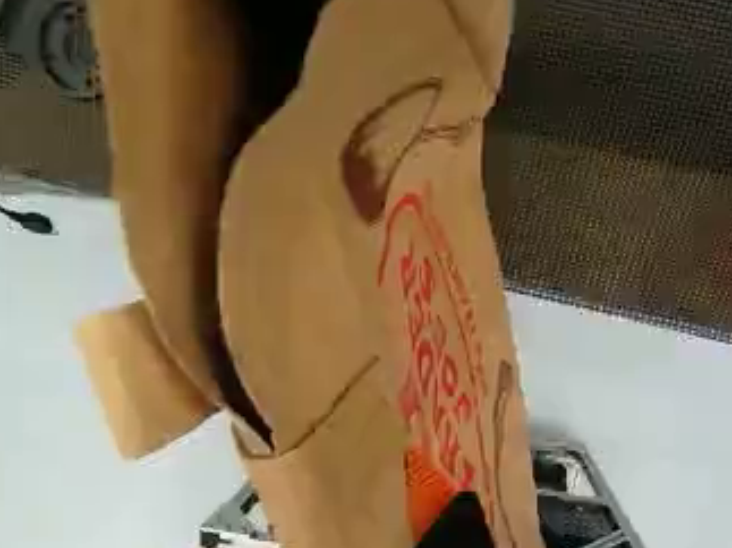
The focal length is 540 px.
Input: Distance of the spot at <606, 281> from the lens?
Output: 433 mm
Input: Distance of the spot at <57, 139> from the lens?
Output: 511 mm
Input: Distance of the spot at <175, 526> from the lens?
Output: 1239 mm
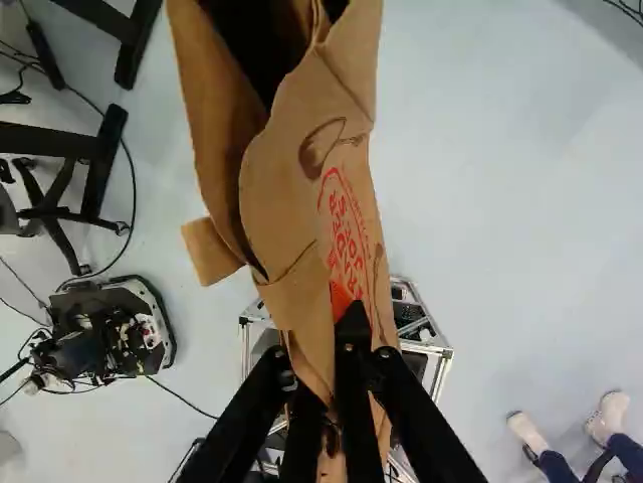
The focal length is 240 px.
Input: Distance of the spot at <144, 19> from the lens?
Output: 928 mm
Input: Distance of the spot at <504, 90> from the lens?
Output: 897 mm
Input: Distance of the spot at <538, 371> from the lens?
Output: 1164 mm
